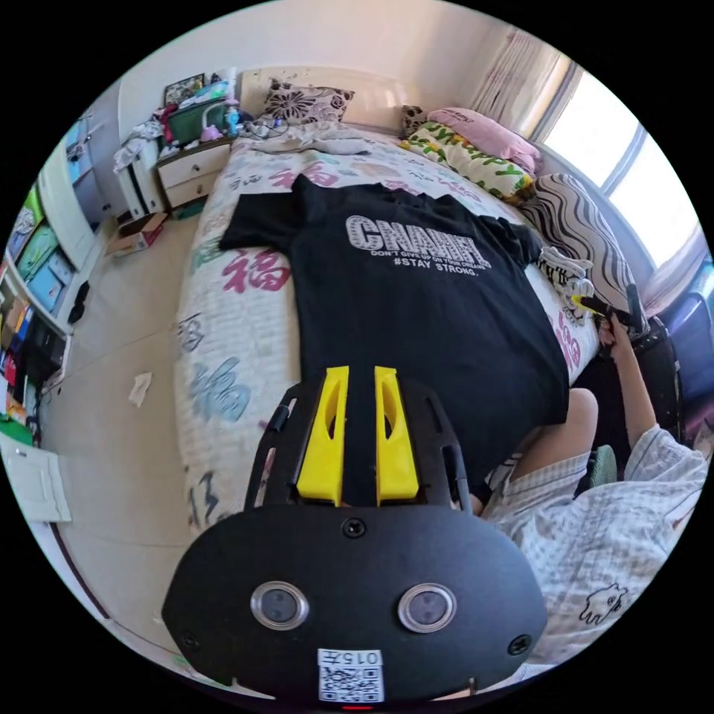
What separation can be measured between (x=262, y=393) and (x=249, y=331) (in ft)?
0.285

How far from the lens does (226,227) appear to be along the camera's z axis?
318mm

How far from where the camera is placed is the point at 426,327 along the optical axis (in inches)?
11.44

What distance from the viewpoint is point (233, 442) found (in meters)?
0.183

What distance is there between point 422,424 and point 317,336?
0.638 feet

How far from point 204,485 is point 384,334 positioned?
0.928 ft

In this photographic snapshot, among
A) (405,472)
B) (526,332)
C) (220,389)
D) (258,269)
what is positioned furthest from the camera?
(526,332)

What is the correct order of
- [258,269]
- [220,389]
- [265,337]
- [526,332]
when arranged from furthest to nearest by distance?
[526,332], [258,269], [265,337], [220,389]

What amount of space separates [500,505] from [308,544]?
1.660 feet

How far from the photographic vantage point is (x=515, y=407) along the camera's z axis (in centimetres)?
28.0

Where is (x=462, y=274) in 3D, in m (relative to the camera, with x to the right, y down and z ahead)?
(0.199, -0.172, 0.355)

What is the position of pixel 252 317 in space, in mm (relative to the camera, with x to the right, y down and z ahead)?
(-142, -61, 251)

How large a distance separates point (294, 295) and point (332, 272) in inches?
2.65

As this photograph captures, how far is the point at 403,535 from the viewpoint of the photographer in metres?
0.043

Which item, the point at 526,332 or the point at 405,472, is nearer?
the point at 405,472

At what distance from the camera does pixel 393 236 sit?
1.173ft

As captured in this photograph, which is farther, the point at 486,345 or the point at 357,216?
the point at 357,216

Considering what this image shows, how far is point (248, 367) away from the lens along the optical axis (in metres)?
0.221

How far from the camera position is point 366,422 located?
22.4cm

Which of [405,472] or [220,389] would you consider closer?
[405,472]

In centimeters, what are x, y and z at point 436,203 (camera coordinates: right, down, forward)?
(22.3, -46.2, 47.2)

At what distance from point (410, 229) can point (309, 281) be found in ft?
0.863

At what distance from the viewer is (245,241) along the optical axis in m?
0.294
